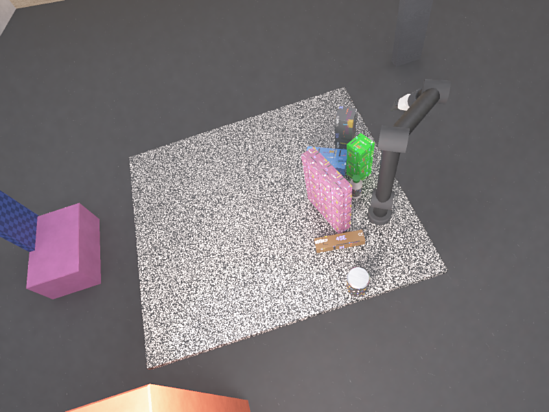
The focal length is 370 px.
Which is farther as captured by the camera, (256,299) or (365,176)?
(365,176)

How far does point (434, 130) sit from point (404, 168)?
1.206 feet

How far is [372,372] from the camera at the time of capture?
69.62 inches

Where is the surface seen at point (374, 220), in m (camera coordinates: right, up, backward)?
(0.374, -0.055, -1.370)

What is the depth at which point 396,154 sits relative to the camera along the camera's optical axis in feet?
3.37

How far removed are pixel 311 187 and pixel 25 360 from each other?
6.403 feet

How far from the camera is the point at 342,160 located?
59.22 inches

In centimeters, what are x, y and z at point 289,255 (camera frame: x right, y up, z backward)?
(5.6, -18.6, -139.0)

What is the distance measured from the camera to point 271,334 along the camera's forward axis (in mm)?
1933

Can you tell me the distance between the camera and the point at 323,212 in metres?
1.41

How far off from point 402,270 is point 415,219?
8.33 inches

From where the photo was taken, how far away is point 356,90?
2692mm

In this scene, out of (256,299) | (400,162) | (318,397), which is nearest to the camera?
(256,299)

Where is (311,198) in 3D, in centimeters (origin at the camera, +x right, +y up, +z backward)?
(14.5, 3.1, -144.9)

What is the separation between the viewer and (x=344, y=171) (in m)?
1.50

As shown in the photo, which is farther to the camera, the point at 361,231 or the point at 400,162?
the point at 400,162

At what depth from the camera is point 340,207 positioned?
121.8 cm

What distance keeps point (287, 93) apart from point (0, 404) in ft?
8.62

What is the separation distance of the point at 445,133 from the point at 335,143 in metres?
1.22

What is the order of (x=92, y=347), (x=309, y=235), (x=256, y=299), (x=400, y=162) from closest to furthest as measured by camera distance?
(x=256, y=299)
(x=309, y=235)
(x=92, y=347)
(x=400, y=162)

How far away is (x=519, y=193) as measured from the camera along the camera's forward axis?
2096 mm

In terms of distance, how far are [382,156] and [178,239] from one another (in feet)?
2.89
